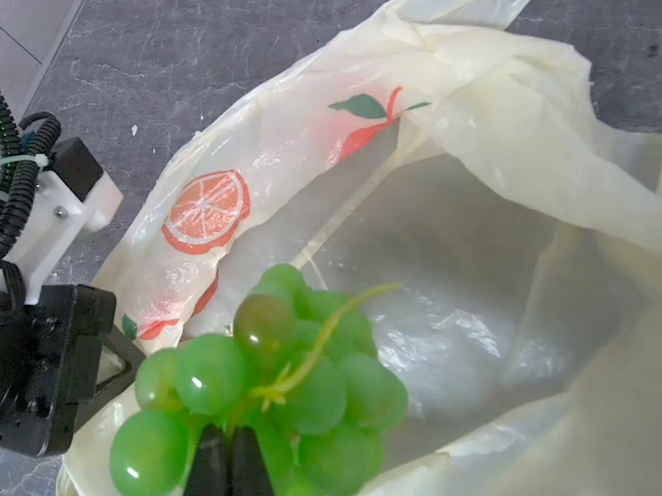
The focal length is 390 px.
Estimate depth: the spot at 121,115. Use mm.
About 341 mm from the camera.
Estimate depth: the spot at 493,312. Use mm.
About 279 mm from the camera.
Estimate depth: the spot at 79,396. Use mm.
About 150 mm from the camera.
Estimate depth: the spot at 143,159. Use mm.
About 328 mm from the camera.
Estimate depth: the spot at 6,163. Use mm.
About 152 mm from the camera.
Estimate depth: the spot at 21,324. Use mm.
About 148 mm from the camera.
